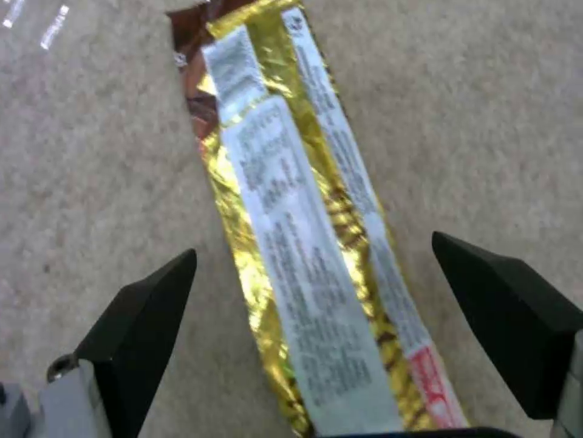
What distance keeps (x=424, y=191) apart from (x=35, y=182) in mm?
184

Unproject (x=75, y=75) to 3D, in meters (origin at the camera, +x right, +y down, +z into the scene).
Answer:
(-0.107, -0.052, 0.146)

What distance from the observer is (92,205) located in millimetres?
139

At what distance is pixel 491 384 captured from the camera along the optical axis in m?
0.119

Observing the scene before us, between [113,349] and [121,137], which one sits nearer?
[113,349]

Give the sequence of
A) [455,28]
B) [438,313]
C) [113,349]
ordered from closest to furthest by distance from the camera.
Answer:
[113,349] < [438,313] < [455,28]

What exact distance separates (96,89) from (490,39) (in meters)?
0.202

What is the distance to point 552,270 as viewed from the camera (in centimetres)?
13.0

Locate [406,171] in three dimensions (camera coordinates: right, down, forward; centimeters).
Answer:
(5.3, -1.5, 13.8)

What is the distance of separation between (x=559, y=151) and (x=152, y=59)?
20.3 cm

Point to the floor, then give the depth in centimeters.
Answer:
(109, 182), 14.0 centimeters

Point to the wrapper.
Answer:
[315,243]

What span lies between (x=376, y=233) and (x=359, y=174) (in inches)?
0.85

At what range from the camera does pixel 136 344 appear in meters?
0.084

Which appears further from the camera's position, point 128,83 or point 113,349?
point 128,83

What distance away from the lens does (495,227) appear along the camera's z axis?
0.133 meters

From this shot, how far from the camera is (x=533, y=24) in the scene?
158mm

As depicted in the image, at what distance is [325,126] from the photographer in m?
0.139

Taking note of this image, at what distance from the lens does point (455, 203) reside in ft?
0.443
